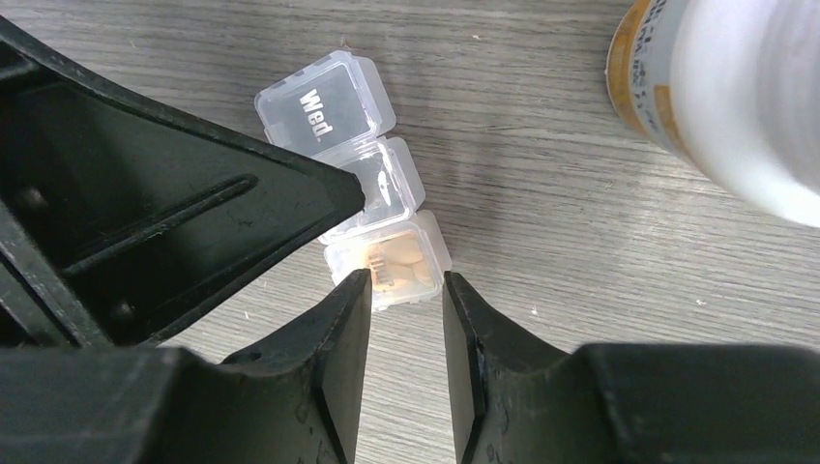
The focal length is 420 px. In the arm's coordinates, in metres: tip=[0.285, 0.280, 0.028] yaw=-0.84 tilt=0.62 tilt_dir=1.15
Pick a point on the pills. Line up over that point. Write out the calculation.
Pills: pixel (397, 263)
Spot straight below the gripper: (403, 280)
Offset right in the picture ≈ -0.002 m
Offset up in the picture ≈ 0.007 m
Picture right, in the arm's axes = (cos(yaw), sin(yaw)) = (cos(-0.84), sin(-0.84)) = (0.667, -0.745)
Picture up, in the arm's axes = (-sin(yaw), cos(yaw)) = (0.745, 0.667)
Move = offset right × picture right + offset up × picture up = -0.002 × (0.667, -0.745) + 0.007 × (0.745, 0.667) = (0.004, 0.006) m
Target = tip + move = (0.285, 0.280) + (0.004, 0.006) = (0.289, 0.286) m
Distance to move = √(0.004² + 0.006²) = 0.007 m
Already lined up (within 0.02 m)? 0.007 < 0.02, so yes
